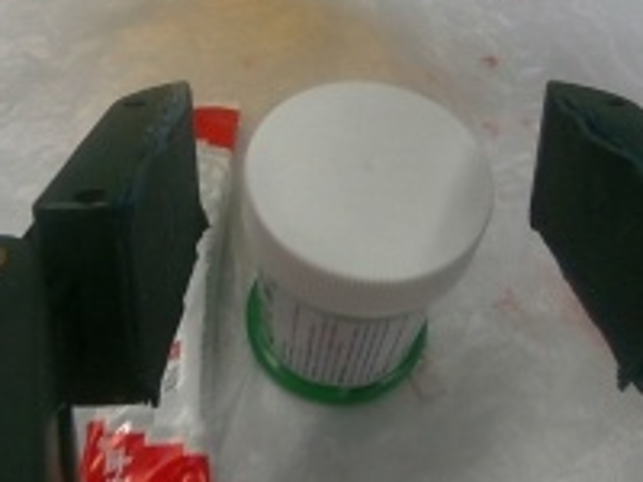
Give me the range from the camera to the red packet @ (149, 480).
0.119 meters.
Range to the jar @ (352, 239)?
0.105 meters.
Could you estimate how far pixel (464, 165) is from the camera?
0.113 meters.
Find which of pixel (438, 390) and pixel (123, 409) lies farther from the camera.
Pixel (438, 390).
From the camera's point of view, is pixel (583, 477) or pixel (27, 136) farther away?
Pixel (27, 136).
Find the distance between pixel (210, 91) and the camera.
0.184 meters.
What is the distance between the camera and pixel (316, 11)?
0.206 meters.
